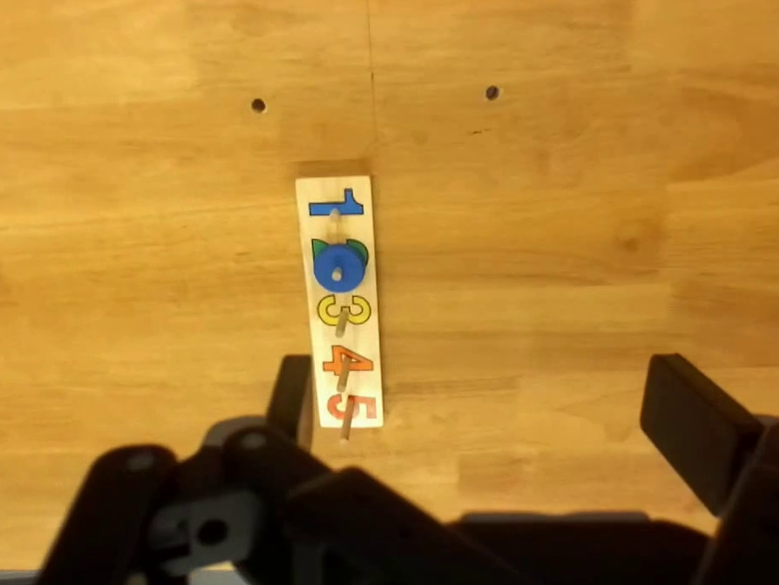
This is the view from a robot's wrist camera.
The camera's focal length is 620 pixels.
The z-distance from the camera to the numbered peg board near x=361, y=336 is 50.2 centimetres.
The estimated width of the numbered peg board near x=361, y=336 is 5.6 centimetres.
